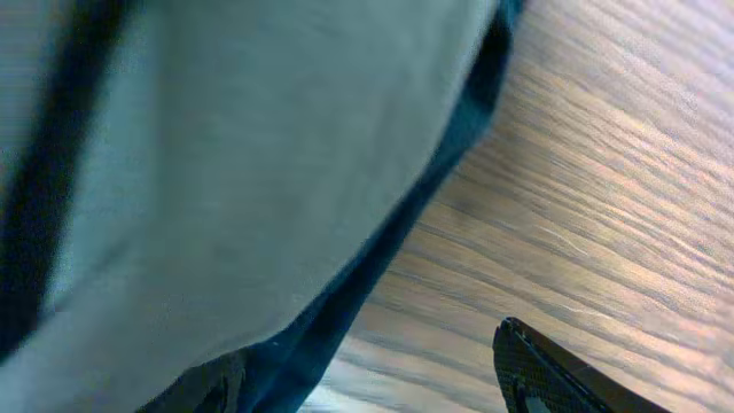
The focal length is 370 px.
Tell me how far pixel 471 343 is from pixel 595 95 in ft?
0.322

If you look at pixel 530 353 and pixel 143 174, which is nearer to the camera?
pixel 530 353

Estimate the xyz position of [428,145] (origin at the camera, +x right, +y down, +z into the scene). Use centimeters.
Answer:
(1.9, -2.0, 12.1)

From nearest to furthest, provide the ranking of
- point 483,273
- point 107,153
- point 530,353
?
1. point 530,353
2. point 107,153
3. point 483,273

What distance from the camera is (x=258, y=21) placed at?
4.25 inches

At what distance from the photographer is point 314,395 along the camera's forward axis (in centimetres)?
12.5

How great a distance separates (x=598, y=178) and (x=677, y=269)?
5.4 cm

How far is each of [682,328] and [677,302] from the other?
12 mm

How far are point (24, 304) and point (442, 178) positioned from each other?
12.8cm

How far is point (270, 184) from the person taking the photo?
114 millimetres

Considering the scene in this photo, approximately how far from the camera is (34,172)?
10.2 cm

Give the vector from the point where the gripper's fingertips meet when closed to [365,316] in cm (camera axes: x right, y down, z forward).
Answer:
(-0.1, 0.3, 2.9)

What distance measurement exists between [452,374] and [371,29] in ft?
0.393

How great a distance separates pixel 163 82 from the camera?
106 millimetres

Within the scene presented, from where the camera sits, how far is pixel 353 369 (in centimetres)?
12.6

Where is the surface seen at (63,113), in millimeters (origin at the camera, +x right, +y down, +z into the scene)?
(-85, -26, 102)

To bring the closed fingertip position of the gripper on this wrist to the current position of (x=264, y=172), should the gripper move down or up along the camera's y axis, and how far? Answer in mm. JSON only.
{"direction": "up", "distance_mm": 44}

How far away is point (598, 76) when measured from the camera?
129 mm

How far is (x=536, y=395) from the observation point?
0.260 feet

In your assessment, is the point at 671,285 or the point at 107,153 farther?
the point at 671,285

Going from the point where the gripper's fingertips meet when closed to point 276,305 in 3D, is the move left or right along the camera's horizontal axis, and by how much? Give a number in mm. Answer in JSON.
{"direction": "left", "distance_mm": 28}

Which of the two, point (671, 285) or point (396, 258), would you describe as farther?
point (671, 285)

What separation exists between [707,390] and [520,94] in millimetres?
153

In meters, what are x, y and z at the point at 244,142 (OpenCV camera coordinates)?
(-0.038, -0.019, 0.112)

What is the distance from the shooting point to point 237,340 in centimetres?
11.5

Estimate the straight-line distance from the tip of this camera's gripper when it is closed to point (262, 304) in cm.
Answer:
3.9

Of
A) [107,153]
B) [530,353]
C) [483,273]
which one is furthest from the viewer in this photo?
[483,273]
